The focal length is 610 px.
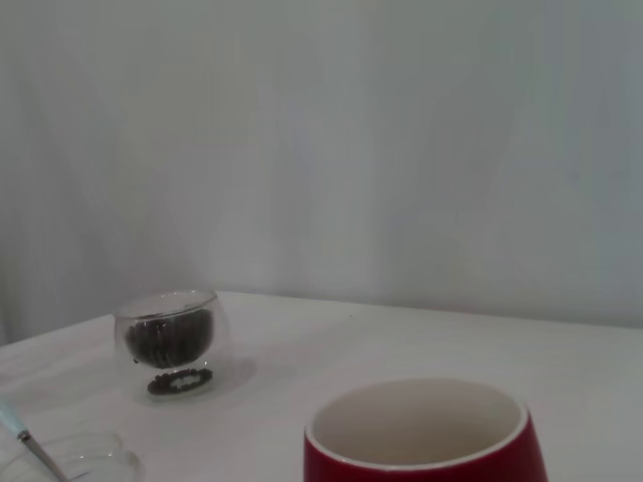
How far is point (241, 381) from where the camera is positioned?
1.670ft

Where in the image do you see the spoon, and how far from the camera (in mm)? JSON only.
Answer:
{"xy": [29, 441], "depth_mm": 404}

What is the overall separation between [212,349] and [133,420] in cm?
8.2

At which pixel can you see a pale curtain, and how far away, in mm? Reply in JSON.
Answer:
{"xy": [322, 142], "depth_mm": 697}

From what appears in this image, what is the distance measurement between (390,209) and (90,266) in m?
0.658

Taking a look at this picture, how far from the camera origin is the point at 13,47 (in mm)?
1116

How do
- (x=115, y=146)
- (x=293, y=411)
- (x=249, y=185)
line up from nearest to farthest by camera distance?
1. (x=293, y=411)
2. (x=249, y=185)
3. (x=115, y=146)

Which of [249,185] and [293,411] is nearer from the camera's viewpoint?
[293,411]

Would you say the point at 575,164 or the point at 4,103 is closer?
the point at 575,164

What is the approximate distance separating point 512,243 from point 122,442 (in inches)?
14.96

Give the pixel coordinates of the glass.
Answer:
[168,335]

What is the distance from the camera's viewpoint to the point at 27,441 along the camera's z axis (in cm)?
40.4

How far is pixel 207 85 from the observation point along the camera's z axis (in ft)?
2.633

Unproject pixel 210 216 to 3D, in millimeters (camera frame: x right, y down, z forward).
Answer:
(-164, -36, 848)

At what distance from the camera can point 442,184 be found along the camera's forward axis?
61.3 centimetres

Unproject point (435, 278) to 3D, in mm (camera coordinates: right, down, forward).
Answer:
(113, 38, 640)

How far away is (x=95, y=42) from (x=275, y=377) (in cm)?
68.8

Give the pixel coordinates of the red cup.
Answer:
(427, 448)

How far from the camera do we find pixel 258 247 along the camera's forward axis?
797 mm

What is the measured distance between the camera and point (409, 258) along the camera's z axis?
2.147ft

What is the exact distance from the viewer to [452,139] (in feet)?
1.959
